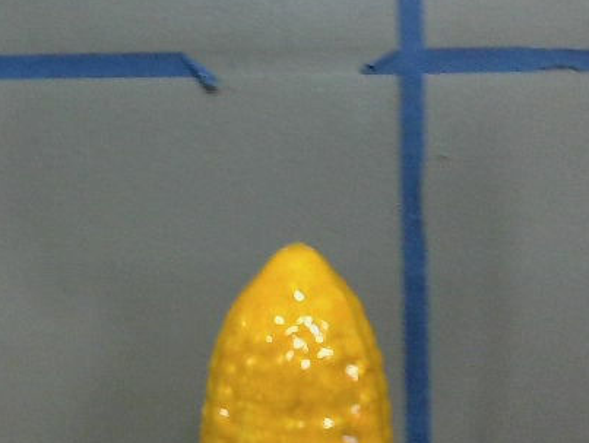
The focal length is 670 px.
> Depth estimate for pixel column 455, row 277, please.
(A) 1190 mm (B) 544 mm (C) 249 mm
(C)
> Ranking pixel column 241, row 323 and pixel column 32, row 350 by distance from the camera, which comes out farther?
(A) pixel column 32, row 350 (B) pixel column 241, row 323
(A)
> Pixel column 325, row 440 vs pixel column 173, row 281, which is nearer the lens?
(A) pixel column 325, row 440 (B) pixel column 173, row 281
(A)
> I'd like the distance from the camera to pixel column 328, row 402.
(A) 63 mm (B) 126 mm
(B)
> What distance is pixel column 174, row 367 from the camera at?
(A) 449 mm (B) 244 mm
(B)
